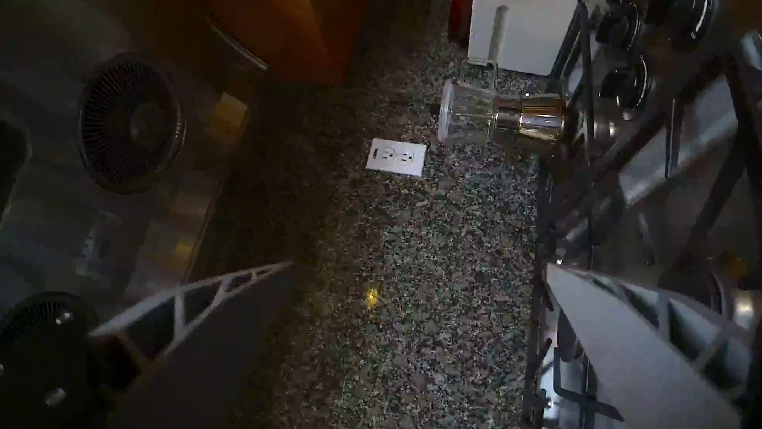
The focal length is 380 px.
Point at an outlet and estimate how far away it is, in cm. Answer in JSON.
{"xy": [387, 156], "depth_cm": 75.6}
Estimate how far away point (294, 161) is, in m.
0.758
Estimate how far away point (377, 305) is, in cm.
63.6
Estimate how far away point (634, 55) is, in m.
0.352
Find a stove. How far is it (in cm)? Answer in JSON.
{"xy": [706, 209], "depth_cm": 20.3}
